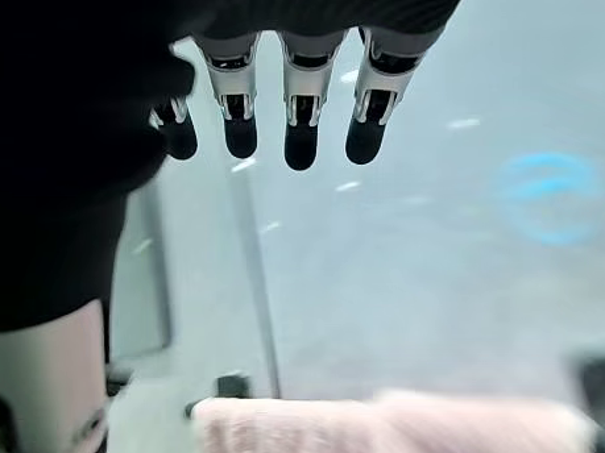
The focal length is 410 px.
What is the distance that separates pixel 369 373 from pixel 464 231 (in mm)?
141

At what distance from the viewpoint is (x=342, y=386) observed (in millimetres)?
372

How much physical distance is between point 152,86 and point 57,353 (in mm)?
67

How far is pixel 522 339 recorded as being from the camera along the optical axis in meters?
0.277

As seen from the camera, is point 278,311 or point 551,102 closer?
point 551,102

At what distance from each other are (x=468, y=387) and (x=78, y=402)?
0.871ft

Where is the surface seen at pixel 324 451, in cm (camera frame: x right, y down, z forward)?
(1.7, 17.0, 30.9)

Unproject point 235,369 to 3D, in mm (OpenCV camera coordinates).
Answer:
(-80, 170, 481)

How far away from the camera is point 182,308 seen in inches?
22.54

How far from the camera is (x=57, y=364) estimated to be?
0.094m

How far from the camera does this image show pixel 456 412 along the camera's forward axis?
26.5 cm

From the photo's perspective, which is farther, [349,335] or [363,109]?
[349,335]

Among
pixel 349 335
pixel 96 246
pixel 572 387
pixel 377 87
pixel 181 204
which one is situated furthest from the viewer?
pixel 181 204

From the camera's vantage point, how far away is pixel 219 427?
13.86 inches

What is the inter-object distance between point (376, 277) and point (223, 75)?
0.828 feet

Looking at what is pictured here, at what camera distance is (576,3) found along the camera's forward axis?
0.924ft

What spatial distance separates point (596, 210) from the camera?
26.1cm

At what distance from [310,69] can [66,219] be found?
10.0 centimetres

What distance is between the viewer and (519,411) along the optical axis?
9.84 inches

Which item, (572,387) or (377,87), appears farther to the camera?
(572,387)

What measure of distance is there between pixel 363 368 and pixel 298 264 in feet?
0.398

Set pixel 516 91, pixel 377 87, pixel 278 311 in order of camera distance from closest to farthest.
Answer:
pixel 377 87, pixel 516 91, pixel 278 311

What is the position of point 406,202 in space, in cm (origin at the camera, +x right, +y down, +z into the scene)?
(8.4, -1.9, 34.8)
